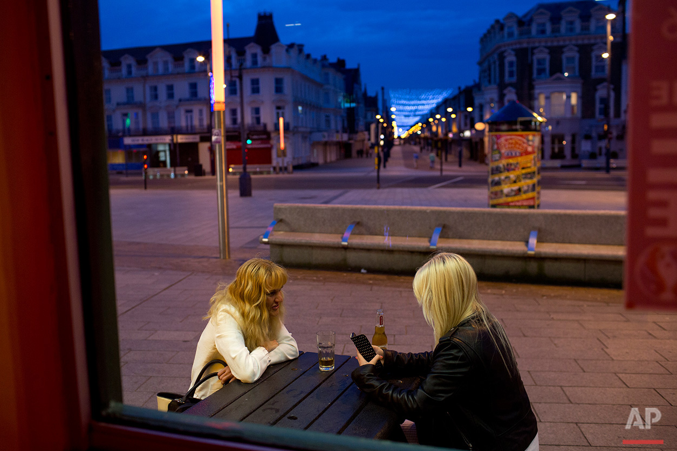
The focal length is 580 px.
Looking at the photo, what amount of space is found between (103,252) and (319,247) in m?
7.53

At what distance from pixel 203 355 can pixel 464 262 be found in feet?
5.32

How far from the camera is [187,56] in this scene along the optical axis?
54.7 m

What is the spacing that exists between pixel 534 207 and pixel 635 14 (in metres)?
13.3

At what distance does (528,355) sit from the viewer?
17.2ft

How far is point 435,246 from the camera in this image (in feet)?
27.1

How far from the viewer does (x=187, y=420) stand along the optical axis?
1.61 m

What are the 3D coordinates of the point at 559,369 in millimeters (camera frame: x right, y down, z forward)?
(1864, 1216, 4891)

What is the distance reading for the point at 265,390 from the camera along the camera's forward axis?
114 inches

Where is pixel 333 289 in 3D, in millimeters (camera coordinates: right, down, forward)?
(-67, 878, 7900)

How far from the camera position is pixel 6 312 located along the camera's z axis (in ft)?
4.90

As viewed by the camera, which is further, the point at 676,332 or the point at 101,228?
the point at 676,332

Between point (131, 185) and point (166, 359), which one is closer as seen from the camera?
point (166, 359)

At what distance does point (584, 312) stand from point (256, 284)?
4823 mm

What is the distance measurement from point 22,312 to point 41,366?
0.16 meters

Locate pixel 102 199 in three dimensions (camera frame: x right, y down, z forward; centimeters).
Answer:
(-68, -7, 167)

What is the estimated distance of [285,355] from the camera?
3294mm

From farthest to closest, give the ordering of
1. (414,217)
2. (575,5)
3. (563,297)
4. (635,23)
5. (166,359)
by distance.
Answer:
(575,5), (414,217), (563,297), (166,359), (635,23)

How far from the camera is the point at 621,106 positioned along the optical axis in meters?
47.6

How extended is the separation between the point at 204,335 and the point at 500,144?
12.0 metres

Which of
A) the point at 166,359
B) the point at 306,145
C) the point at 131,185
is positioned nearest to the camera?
the point at 166,359

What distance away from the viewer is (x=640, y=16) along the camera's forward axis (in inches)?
43.4

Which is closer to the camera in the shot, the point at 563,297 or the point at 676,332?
the point at 676,332
